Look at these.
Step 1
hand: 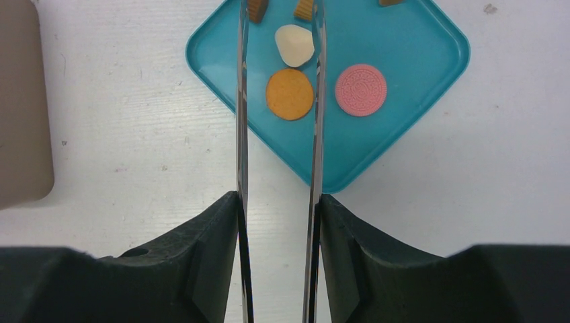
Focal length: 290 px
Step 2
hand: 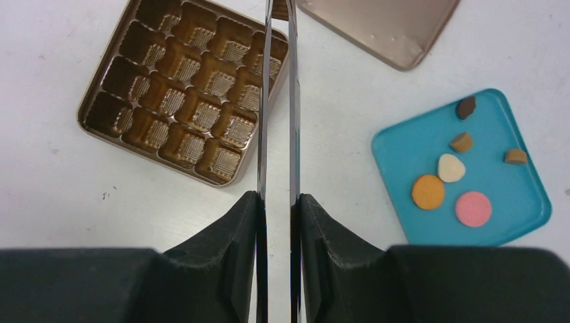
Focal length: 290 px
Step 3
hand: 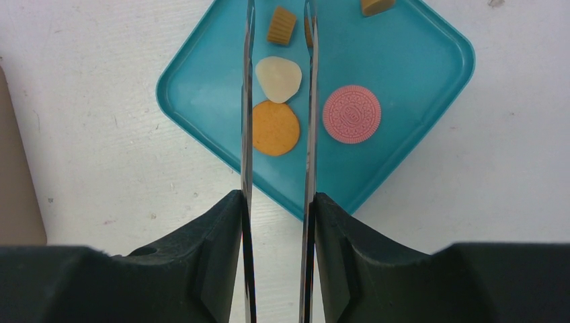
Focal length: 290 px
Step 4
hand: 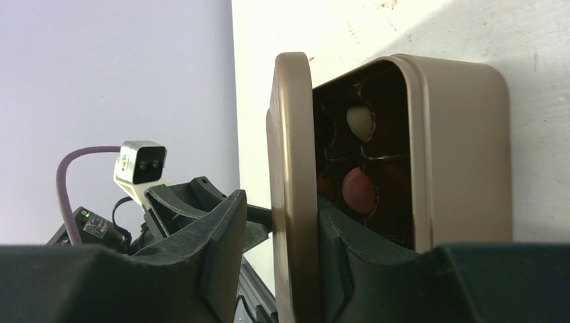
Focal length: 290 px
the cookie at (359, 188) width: 28 mm
